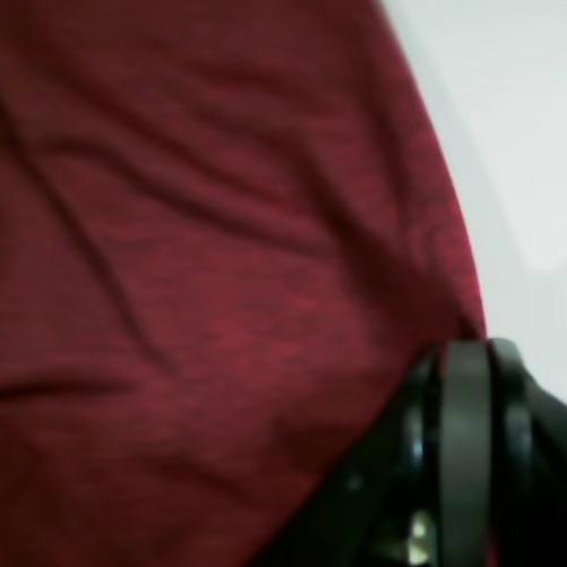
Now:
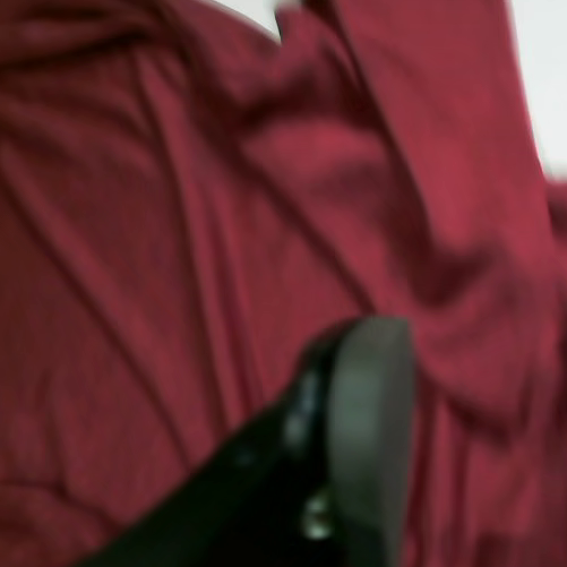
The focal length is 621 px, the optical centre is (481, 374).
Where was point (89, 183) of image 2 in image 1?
out of view
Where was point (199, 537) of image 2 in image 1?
on the gripper
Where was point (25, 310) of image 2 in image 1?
out of view
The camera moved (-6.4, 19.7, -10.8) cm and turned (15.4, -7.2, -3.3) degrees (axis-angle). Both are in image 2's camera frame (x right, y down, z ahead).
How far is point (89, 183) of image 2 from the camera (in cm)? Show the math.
Same point in image 1: out of view, so can't triangulate
Depth ~ 29.3 cm
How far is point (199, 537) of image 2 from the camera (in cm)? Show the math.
Same point in image 1: it moves with the camera, so can't triangulate
Depth ~ 6.4 cm
